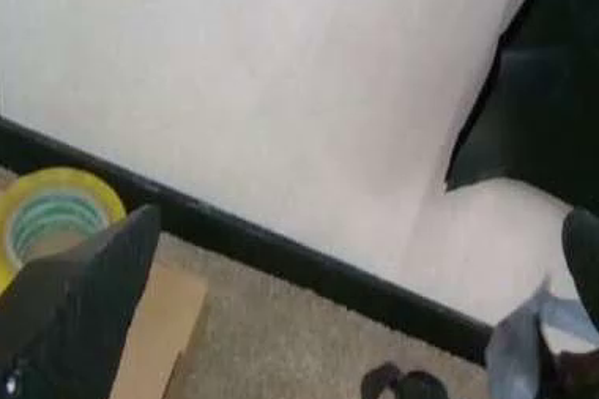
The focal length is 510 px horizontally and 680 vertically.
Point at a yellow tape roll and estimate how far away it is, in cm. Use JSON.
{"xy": [54, 205], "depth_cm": 46.8}
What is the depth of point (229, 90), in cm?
50.3
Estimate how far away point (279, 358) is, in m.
0.577
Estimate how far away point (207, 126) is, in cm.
53.1
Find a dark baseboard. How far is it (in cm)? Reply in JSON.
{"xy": [22, 150], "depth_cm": 56.9}
